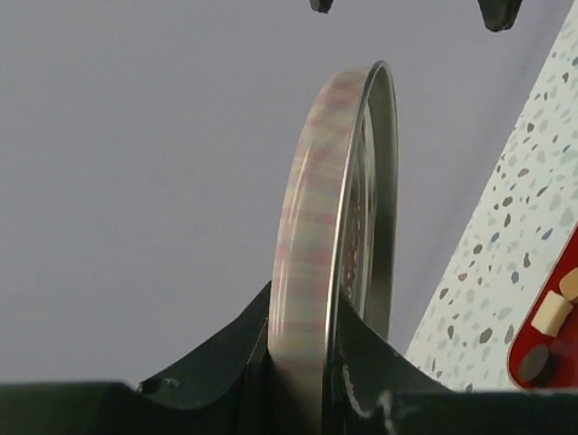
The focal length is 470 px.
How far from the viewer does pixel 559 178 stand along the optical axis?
49.0 centimetres

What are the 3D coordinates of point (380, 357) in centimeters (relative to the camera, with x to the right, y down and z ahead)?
(1.7, 2.5, 8.4)

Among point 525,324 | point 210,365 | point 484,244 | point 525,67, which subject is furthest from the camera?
point 525,67

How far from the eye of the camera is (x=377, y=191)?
7.66 inches

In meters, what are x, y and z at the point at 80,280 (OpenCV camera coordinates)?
(-0.261, 0.080, 0.618)

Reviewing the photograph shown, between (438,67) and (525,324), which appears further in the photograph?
(438,67)

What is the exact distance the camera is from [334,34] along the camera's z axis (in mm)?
627

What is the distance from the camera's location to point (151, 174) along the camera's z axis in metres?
0.616

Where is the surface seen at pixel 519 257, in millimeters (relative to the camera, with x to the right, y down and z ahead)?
(254, 45, 496)

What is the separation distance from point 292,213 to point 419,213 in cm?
60.2

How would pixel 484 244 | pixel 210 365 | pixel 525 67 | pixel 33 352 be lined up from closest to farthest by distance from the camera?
pixel 210 365 < pixel 484 244 < pixel 33 352 < pixel 525 67

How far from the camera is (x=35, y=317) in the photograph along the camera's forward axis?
61.6 centimetres

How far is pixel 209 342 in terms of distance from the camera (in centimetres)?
9.5

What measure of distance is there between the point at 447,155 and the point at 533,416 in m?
0.673

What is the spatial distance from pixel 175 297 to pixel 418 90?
1.432 feet

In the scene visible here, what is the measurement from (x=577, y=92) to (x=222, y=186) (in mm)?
455

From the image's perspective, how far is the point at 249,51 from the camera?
615 millimetres

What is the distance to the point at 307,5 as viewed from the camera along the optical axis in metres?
0.617

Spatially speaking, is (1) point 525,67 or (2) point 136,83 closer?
(2) point 136,83

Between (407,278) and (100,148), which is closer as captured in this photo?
(100,148)

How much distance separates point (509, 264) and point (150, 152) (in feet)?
1.495

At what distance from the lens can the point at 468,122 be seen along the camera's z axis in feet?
2.169

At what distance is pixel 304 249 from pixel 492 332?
18.28 inches
